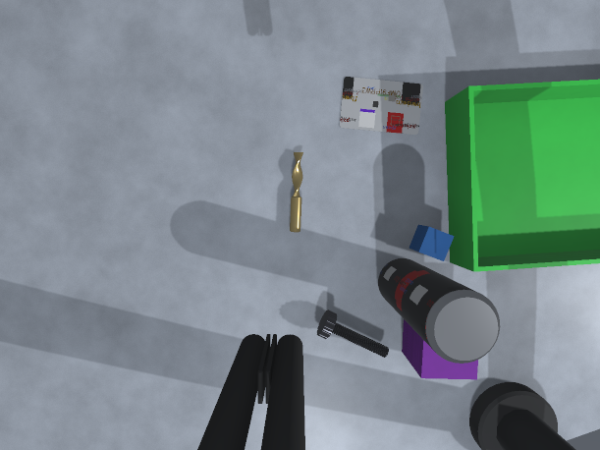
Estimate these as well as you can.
The picture puts the cube at (431, 242) at a depth of 0.322 meters.
The card at (381, 105) has a depth from the camera of 0.338 meters.
The depth of the point at (97, 28) is 0.327 meters.
